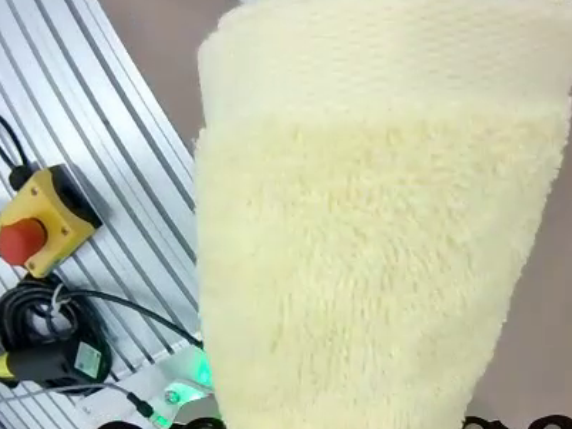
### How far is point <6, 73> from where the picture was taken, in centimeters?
47.9 centimeters

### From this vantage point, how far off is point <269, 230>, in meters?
0.089 meters

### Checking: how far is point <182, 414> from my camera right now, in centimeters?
50.4 centimeters

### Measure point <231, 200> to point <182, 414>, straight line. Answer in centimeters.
47.1 centimeters

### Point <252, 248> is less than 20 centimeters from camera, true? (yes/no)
yes

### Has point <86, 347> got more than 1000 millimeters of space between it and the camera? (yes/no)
no

